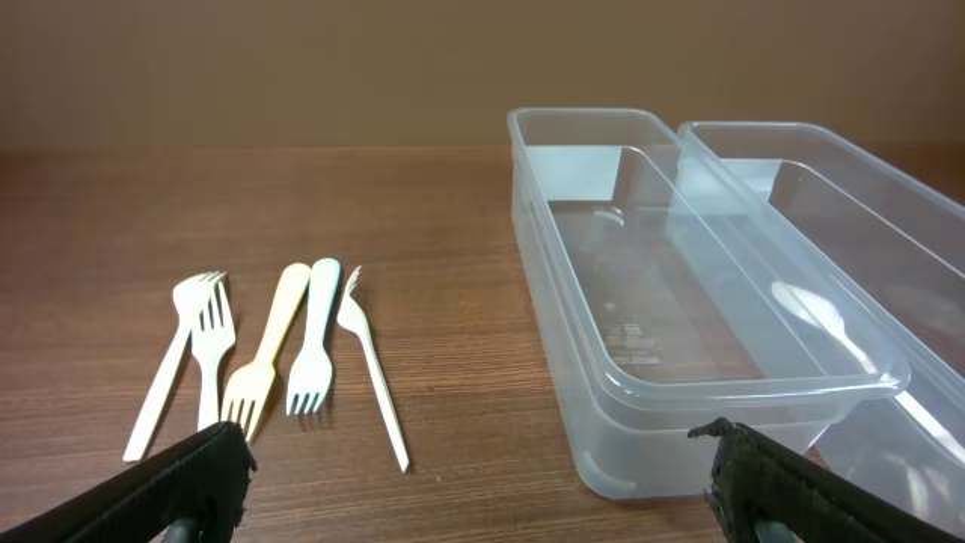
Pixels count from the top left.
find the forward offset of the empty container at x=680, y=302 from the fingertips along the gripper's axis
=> 10.2 inches more.
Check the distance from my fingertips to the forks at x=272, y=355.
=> I'd put it at 10.3 inches.
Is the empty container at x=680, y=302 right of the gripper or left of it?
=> From what I can see, right.
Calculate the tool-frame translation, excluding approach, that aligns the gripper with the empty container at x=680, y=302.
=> Move the gripper 6.0 inches right and 4.5 inches down.
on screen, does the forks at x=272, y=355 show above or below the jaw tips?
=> In the shot, the forks at x=272, y=355 is above the jaw tips.
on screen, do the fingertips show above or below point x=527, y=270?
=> The fingertips appear below point x=527, y=270 in the picture.
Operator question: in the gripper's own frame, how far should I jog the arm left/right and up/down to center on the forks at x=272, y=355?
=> The in-plane displacement from the gripper axis to the forks at x=272, y=355 amounts to 5.4 inches left and 4.5 inches down.
